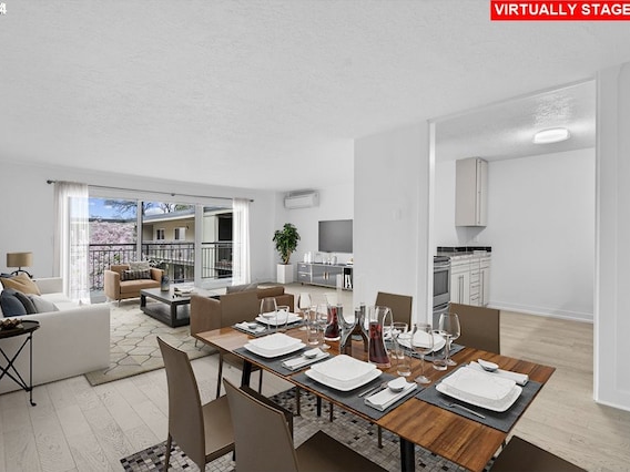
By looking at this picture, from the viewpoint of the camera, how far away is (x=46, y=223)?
569 cm

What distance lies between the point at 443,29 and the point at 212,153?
369 centimetres

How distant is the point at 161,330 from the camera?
169 inches

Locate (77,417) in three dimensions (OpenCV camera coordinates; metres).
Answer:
(-1.66, 1.27, 2.30)

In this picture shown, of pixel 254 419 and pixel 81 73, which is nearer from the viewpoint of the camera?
pixel 254 419

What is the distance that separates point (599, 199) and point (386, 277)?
2010 millimetres

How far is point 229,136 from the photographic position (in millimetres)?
4099

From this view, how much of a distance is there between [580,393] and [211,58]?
3811mm

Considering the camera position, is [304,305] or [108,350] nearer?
[304,305]

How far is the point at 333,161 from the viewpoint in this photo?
18.0ft

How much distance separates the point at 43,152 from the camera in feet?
15.5

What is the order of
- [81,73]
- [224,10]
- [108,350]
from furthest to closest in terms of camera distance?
[108,350], [81,73], [224,10]

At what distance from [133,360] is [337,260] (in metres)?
5.36

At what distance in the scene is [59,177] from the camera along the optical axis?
5833 millimetres

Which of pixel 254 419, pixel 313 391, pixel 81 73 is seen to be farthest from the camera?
pixel 81 73

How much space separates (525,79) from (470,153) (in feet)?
9.14

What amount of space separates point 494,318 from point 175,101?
3078 millimetres

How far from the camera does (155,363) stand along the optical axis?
324 cm

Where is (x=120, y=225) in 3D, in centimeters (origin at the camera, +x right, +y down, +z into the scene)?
(-421, -23, 712)

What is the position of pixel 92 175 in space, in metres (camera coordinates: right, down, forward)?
(-4.18, -1.14, 6.18)

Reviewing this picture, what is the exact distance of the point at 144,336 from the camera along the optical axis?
407 cm

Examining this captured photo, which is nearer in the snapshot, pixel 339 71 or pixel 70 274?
pixel 339 71

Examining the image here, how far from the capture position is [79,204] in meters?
5.99
